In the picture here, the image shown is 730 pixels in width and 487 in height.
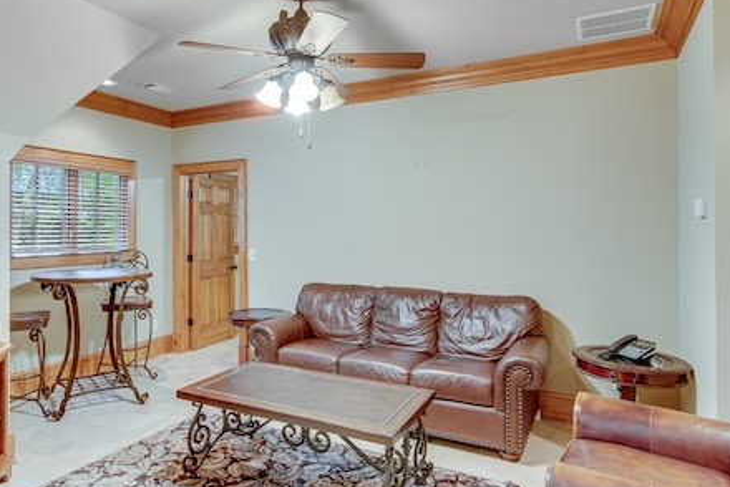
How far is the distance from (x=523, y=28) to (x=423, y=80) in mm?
1010

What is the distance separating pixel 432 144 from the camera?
13.7 ft

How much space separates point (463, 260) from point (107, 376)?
11.0ft

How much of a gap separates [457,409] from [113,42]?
316 centimetres

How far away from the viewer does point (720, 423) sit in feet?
7.02

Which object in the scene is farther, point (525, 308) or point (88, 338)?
point (88, 338)

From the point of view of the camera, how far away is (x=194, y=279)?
5.40 m

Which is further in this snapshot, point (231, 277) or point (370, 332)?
point (231, 277)

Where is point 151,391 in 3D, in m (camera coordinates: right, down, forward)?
(-1.81, 1.25, 4.02)

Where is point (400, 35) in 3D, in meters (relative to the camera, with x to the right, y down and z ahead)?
(0.23, -1.40, 3.26)

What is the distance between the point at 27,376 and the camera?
3836mm

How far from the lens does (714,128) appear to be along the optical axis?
2451mm

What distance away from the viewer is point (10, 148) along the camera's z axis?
2634 millimetres

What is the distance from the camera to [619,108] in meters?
3.59

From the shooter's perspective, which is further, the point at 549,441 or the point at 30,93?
the point at 549,441

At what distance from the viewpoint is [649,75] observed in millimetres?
3503

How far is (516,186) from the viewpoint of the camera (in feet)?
12.8

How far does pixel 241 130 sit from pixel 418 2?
8.92 feet

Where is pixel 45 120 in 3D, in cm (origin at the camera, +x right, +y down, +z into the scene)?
(-198, -76, 281)

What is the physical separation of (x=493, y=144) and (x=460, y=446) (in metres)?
2.24

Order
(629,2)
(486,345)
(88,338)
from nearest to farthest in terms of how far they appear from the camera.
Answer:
(629,2), (486,345), (88,338)

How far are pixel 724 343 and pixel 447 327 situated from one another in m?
1.75

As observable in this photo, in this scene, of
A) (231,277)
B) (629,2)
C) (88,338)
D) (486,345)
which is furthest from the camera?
(231,277)
